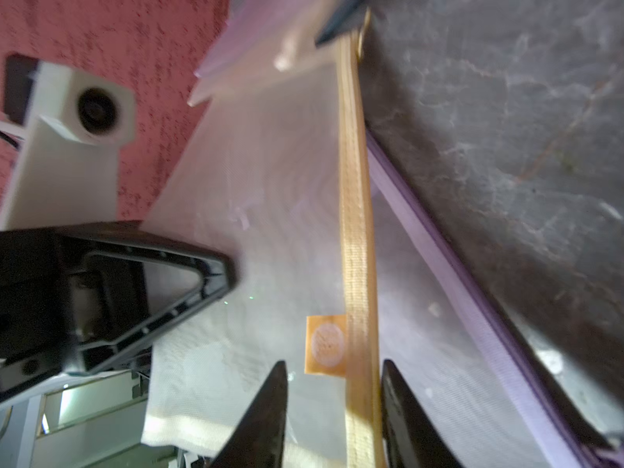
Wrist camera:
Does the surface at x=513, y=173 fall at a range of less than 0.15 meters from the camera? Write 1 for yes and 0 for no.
1
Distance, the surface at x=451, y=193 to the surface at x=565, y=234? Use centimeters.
Just about 4.7 centimeters.
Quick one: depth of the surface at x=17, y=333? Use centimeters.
That's 12.4 centimeters.
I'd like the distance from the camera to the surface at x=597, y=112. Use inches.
The surface at x=597, y=112 sits about 3.3 inches away.
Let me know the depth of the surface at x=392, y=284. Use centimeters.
Maybe 15.8 centimeters.
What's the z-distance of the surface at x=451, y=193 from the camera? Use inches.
Depth: 5.0 inches.
